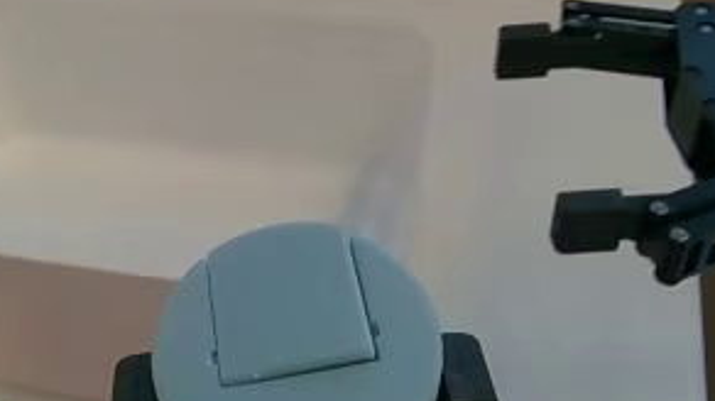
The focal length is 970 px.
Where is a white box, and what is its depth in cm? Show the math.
Position in the image: (8, 191)
Edge pixels: (83, 396), (114, 3)
Size in pixels = √((114 − 83)² + (396 − 3)²) = 394 px
True size ≈ 22.1 cm
Distance = focal length × true size / size in pixels = 970 × 22.1 / 394 = 54.4 cm
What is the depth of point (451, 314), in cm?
50.6
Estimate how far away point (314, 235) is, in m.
0.187
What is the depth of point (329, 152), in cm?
58.5
